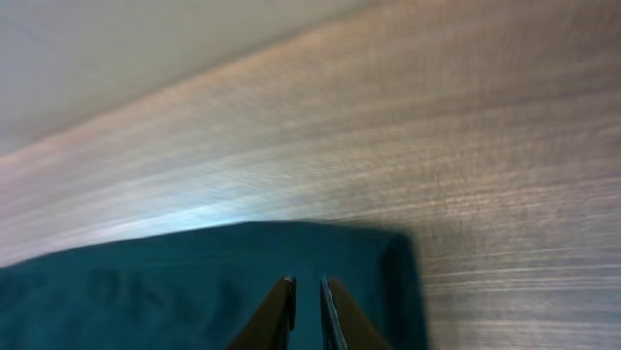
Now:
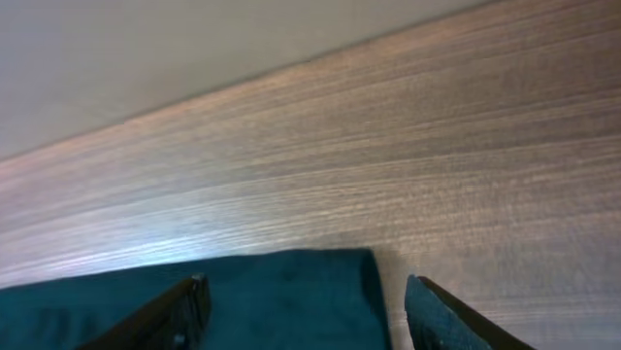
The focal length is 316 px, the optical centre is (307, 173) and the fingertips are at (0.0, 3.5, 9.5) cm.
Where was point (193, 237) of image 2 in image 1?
[227, 203]
